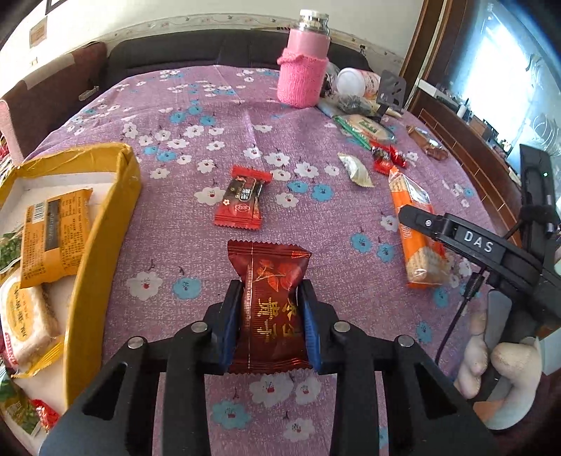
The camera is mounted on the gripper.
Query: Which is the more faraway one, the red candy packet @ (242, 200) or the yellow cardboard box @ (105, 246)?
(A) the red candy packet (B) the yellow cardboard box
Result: A
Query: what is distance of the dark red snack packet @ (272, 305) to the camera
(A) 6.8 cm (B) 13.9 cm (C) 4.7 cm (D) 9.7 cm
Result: D
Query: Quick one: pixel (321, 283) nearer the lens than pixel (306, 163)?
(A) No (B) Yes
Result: B
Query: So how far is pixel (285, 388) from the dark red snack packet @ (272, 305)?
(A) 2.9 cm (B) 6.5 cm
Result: B
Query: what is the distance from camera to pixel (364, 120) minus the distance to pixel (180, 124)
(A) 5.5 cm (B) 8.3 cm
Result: B
